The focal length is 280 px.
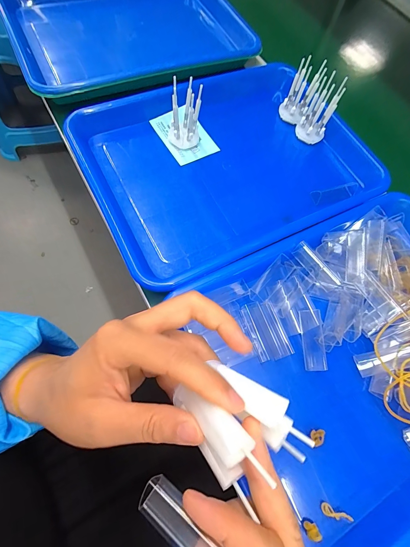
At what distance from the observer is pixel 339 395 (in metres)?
0.26

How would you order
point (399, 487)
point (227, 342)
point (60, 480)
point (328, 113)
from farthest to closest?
1. point (328, 113)
2. point (60, 480)
3. point (399, 487)
4. point (227, 342)

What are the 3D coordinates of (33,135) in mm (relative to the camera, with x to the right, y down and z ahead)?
(-741, -595, 1196)

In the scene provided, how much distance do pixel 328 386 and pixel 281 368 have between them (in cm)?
4.5

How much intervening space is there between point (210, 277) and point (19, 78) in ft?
5.26

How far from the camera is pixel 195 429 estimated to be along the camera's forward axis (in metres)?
0.15

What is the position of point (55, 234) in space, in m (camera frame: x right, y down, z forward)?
(-0.614, -0.159, 1.142)

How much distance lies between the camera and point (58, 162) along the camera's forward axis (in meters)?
1.27

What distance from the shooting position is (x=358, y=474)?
230 mm

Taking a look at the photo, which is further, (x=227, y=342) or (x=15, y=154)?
(x=15, y=154)

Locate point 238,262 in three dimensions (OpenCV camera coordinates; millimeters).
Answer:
(33, -11, 271)

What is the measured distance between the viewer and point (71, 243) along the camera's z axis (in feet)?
3.69

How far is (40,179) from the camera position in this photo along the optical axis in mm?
1254

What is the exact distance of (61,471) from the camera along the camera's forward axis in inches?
10.00

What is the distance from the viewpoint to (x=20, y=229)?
116.7 centimetres

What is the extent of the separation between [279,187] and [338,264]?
12.6 cm

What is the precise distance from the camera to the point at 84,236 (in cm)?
114.7

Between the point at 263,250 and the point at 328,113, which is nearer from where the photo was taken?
the point at 263,250

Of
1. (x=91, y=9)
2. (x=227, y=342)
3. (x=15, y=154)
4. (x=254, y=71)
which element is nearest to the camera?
(x=227, y=342)

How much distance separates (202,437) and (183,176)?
28.4 cm

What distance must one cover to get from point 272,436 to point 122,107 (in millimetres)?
374

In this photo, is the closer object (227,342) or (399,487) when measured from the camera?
(227,342)

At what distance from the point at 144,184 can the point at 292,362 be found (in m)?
0.25
